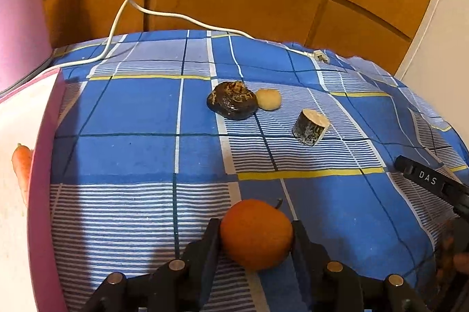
If a strip of tape covers one side edge of the picture far enough to hide the cut stub but not the dark lumpy fruit located at <232, 99>, which edge is it on: right or left?
Answer: Right.
If the cut stub were shoved sideways into the dark lumpy fruit located at <232, 99>, which side of the cut stub would take the hit, right or left, as the camera sees it?
Answer: Left.
If each half of the frame held a separate inventory, which half's inventory, left or right, would be missing the blue checked cloth located at <126, 123>?
Answer: Right.
If this photo were printed mirror-reversed across a two-page spread, which page would the blue checked cloth located at <126, 123> be on, left or right?
Answer: Right.
In a coordinate system for this image where y increases upward, would the cut stub get a higher y value than the orange located at <256, 233>?
Answer: Yes.
